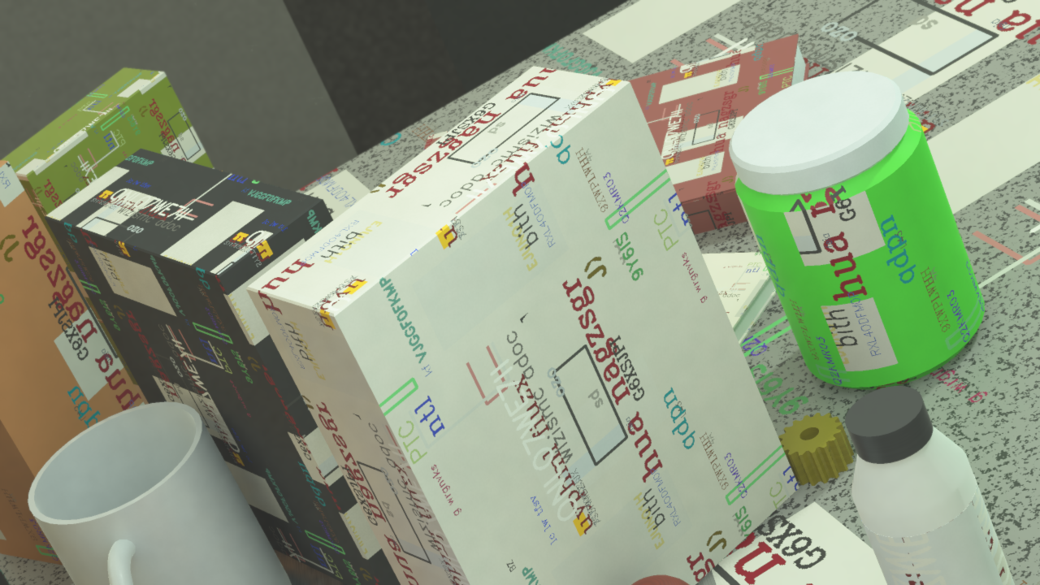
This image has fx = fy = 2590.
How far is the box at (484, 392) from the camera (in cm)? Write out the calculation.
Physical span ≈ 17.2 cm
Edges: (340, 468), (710, 274)
Apparent span = √((710 − 340)² + (468 − 274)²) = 418 px
Distance = focal length × physical span / apparent span = 2590 × 17.2 / 418 = 106.6 cm
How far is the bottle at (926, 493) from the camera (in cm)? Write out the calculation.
Physical span ≈ 4.5 cm
Edges: (861, 518), (974, 476)
Apparent span = √((974 − 861)² + (518 − 476)²) = 121 px
Distance = focal length × physical span / apparent span = 2590 × 4.5 / 121 = 96.3 cm
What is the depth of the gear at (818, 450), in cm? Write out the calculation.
Physical span ≈ 3.0 cm
Edges: (804, 416), (830, 478)
Apparent span = √((830 − 804)² + (478 − 416)²) = 67 px
Distance = focal length × physical span / apparent span = 2590 × 3.0 / 67 = 116.0 cm
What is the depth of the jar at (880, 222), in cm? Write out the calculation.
Physical span ≈ 8.4 cm
Edges: (765, 264), (946, 199)
Apparent span = √((946 − 765)² + (264 − 199)²) = 192 px
Distance = focal length × physical span / apparent span = 2590 × 8.4 / 192 = 113.3 cm
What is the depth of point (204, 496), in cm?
115.2
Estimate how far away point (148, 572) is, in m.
1.146
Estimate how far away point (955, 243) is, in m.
1.146
